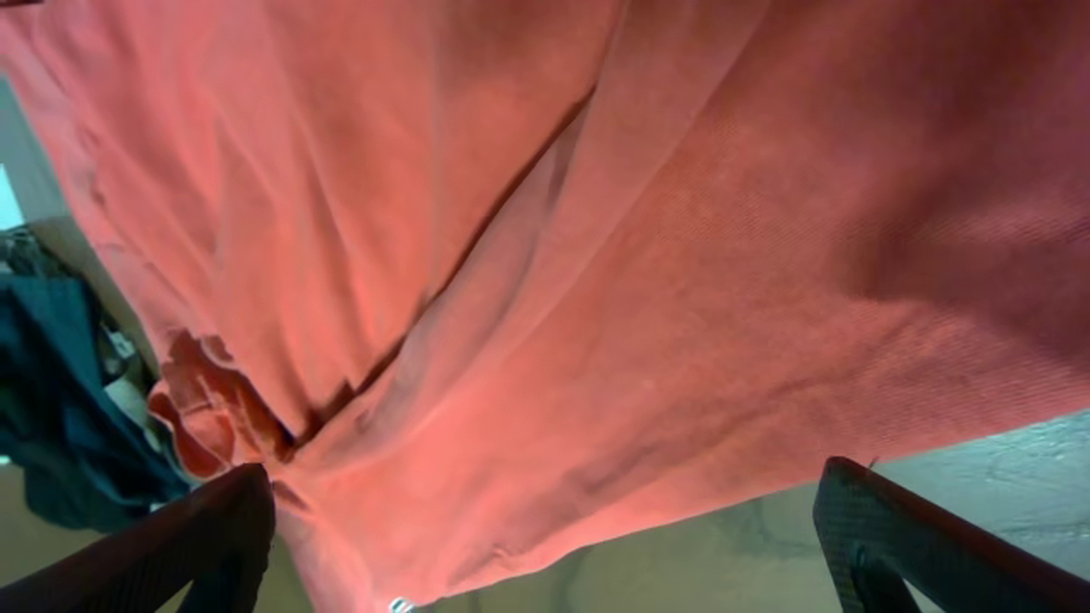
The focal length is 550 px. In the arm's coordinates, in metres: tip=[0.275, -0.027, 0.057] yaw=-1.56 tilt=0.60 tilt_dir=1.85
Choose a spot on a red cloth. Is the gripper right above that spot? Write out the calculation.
Red cloth: at (648, 256)
Going straight down, the gripper lands at: (690, 317)
Gap right in the picture ~ -0.014 m
Gap up in the picture ~ 0.013 m
Picture right, in the arm's axes = (cos(yaw), sin(yaw)) = (cos(-1.56), sin(-1.56)) = (0.011, -1.000)
Picture up, in the arm's axes = (-sin(yaw), cos(yaw)) = (1.000, 0.011)
Move = gap right * picture right + gap up * picture up = -0.014 * (0.011, -1.000) + 0.013 * (1.000, 0.011) = (0.013, 0.014) m
Goal = tip + move = (0.275, -0.027) + (0.013, 0.014) = (0.288, -0.013) m
Distance to move = sqrt(0.013**2 + 0.014**2) = 0.019 m
Lined up (within 0.02 m)? 0.019 < 0.02, so yes
